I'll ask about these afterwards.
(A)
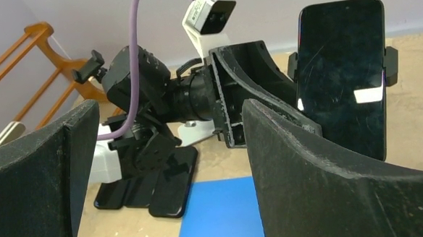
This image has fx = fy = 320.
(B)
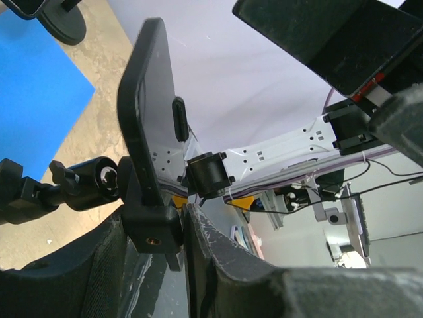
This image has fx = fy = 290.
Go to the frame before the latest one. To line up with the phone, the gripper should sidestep right.
